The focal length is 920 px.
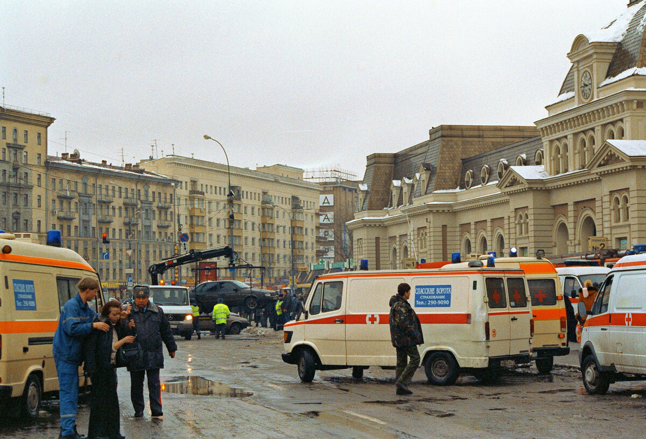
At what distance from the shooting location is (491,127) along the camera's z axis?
7675 centimetres

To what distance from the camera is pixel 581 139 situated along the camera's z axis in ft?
171

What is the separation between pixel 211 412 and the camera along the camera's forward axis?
12.8 metres

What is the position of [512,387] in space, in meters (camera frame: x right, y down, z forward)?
(3.35, 2.98, 16.23)

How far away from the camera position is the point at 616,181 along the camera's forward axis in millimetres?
46375

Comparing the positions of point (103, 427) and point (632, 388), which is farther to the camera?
point (632, 388)

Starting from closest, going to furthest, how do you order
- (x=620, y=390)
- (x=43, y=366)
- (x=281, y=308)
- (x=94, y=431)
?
(x=94, y=431)
(x=43, y=366)
(x=620, y=390)
(x=281, y=308)

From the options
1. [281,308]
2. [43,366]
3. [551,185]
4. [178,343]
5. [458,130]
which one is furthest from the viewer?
[458,130]

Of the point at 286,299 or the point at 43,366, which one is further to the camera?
the point at 286,299

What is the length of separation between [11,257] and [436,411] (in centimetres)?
604

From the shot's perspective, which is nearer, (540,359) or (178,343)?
(540,359)

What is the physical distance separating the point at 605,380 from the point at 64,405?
8.50 meters

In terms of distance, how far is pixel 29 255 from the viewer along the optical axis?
12.2 m

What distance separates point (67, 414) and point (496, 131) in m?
69.8

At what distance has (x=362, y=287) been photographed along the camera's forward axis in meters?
17.3

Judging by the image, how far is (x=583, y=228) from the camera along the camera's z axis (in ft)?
171

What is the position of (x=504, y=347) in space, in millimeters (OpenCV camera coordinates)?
(3249, 2307, 16422)

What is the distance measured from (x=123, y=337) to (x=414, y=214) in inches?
2650

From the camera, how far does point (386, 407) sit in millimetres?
13227

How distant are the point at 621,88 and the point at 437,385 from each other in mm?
34857

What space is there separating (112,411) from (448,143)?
67.1 metres

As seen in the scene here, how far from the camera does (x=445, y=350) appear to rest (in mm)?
16375

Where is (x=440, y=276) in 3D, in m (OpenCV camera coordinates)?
(2.14, 1.04, 16.62)
